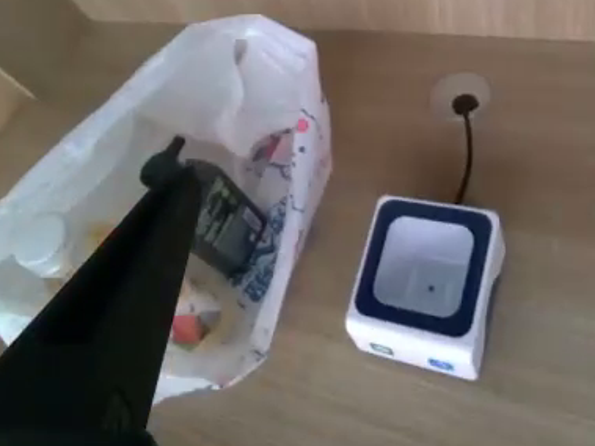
How far into the scene is the spot at (214,383), counting from the camera, in cm? About 38.1cm from the camera.
How long would a straight line from the spot at (534,175) to the shopping bag seen at (94,181) be, in cm? I get 36.2cm.
Please tell me the depth of the spot at (520,434) as seen from the camera. Measure in cm. It's 34.0cm away.
